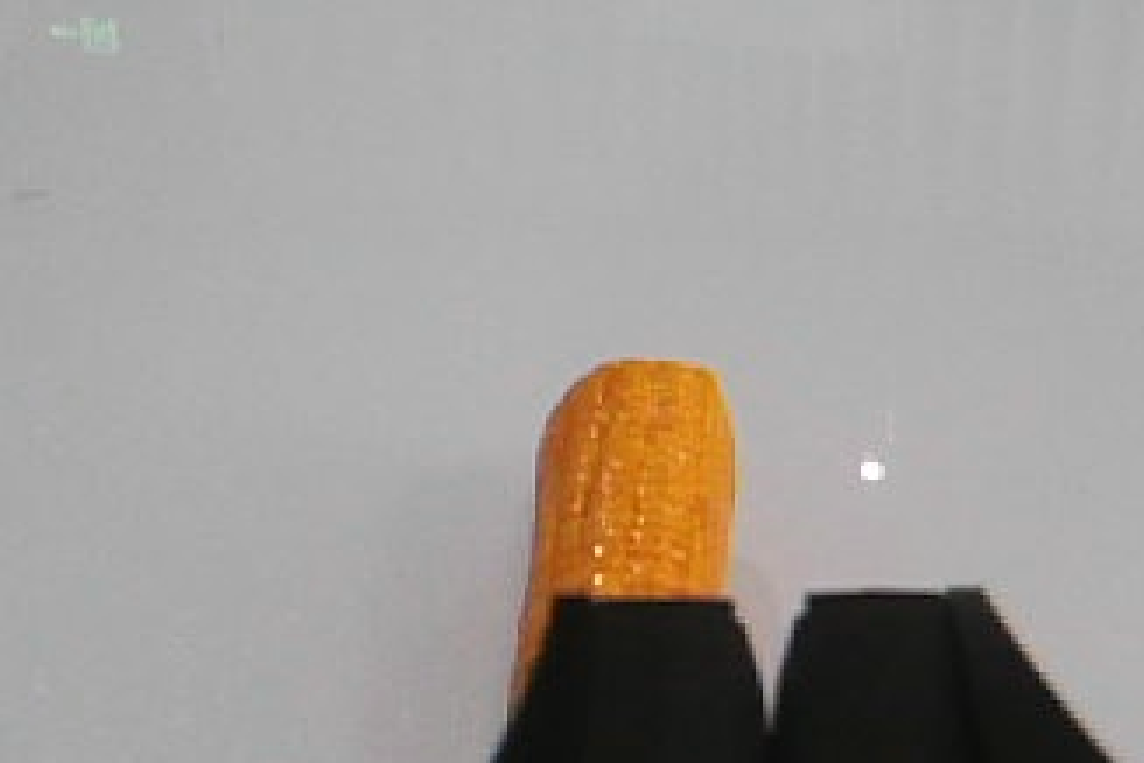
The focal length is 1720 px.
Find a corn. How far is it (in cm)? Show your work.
Pixel: (634, 488)
Edges: (537, 525), (732, 545)
Size in the image = sqrt((732 - 537)**2 + (545 - 525)**2) = 196 px
Physical size ~ 4.0 cm
Depth = focal length * physical size / size in the image = 1720 * 4.0 / 196 = 35.1 cm
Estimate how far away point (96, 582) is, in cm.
38.5
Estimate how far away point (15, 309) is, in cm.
48.6
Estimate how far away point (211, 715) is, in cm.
35.0
